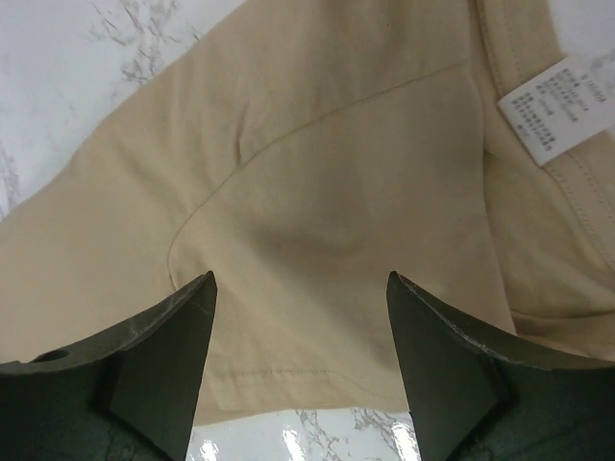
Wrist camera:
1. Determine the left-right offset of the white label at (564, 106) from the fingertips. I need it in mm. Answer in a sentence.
I need to move sideways to line up with the white label at (564, 106), and the move is 104 millimetres to the right.
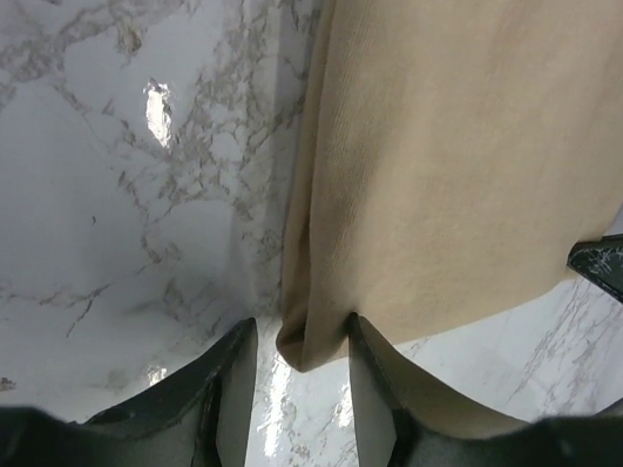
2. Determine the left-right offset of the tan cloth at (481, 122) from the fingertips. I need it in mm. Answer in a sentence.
I need to move sideways to line up with the tan cloth at (481, 122), and the move is 61 millimetres to the right.
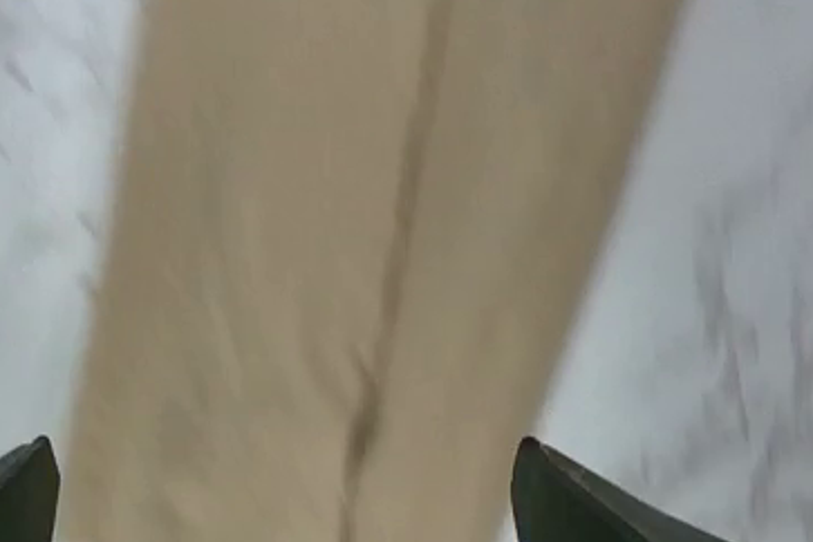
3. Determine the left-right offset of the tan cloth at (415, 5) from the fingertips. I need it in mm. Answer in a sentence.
I need to move sideways to line up with the tan cloth at (415, 5), and the move is 39 millimetres to the right.
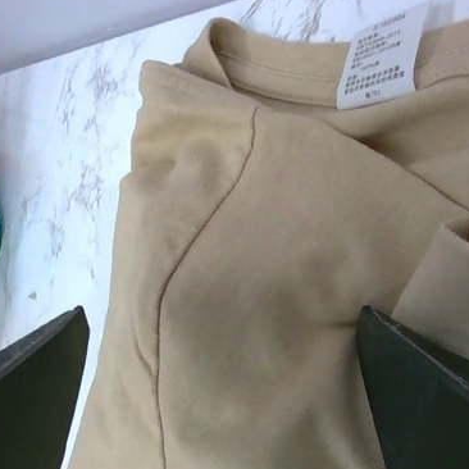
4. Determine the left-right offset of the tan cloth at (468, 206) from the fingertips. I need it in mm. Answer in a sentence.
I need to move sideways to line up with the tan cloth at (468, 206), and the move is 64 millimetres to the right.
